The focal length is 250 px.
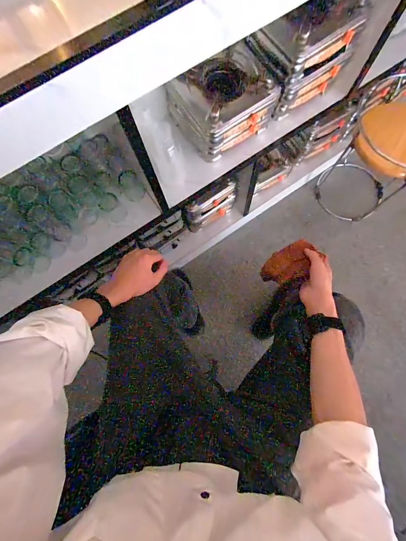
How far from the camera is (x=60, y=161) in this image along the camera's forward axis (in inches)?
21.37

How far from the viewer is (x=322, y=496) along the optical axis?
12.44 inches

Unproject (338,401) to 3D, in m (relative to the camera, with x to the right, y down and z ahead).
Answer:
(0.224, 0.216, 0.415)

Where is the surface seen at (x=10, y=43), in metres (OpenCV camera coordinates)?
(-0.327, -0.386, 0.427)

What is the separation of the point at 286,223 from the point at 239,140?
23.23 inches

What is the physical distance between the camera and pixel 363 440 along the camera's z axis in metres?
0.348

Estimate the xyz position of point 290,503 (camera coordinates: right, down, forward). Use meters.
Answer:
(0.113, 0.301, 0.324)

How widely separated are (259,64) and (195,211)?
441mm

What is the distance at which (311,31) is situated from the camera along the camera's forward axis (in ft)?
1.678

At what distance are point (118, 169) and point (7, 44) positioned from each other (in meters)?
0.266

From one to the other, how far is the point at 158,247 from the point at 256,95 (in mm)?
555

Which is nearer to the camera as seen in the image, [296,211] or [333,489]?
[333,489]

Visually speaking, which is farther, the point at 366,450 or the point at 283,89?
the point at 283,89

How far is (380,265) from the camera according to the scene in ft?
3.407

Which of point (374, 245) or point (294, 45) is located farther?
point (374, 245)

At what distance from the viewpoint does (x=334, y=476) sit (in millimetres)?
324

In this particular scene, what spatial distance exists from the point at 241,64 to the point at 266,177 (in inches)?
19.09

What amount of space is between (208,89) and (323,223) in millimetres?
835

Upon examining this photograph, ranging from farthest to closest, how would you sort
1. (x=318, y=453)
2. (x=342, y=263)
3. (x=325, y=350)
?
(x=342, y=263), (x=325, y=350), (x=318, y=453)

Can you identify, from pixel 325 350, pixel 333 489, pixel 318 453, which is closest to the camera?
pixel 333 489

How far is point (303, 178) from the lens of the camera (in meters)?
1.153

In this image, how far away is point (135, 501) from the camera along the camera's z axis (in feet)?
0.957

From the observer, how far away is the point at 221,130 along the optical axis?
0.588 meters
